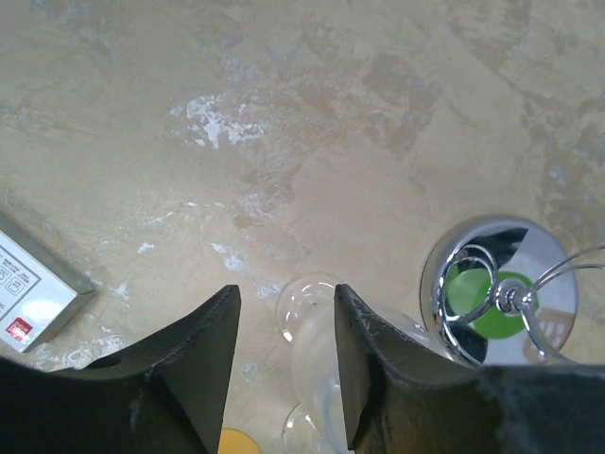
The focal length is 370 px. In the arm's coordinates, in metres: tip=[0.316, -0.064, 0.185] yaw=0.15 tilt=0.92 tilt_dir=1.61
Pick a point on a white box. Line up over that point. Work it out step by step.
White box: at (37, 296)
Spot straight below the gripper: (268, 275)
Error right in the picture: about -0.164 m
Error up in the picture: about -0.014 m
Picture right, in the arm's axes = (cos(yaw), sin(yaw)) = (cos(0.15), sin(0.15)) = (0.989, 0.149)
Picture up, in the arm's axes = (-sin(yaw), cos(yaw)) = (-0.149, 0.989)
Move = error right * picture right + error up * picture up = -0.164 * (0.989, 0.149) + (-0.014) * (-0.149, 0.989) = (-0.160, -0.038) m
New position = tip + move = (0.316, -0.064) + (-0.160, -0.038) = (0.156, -0.102) m
Distance to move = sqrt((-0.160)^2 + (-0.038)^2) = 0.164 m
Lined up to begin with (within 0.02 m)? 0.164 >= 0.02, so no
